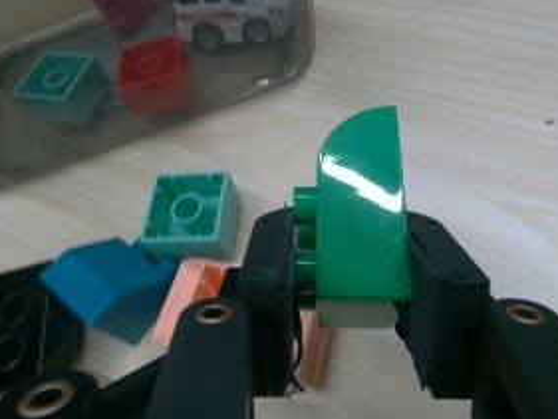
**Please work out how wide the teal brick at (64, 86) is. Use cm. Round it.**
3 cm

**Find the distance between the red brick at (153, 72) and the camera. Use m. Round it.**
0.19 m

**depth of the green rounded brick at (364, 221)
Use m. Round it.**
0.09 m

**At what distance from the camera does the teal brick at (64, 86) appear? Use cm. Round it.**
18 cm

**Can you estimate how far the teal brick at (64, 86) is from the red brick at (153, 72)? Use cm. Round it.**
4 cm

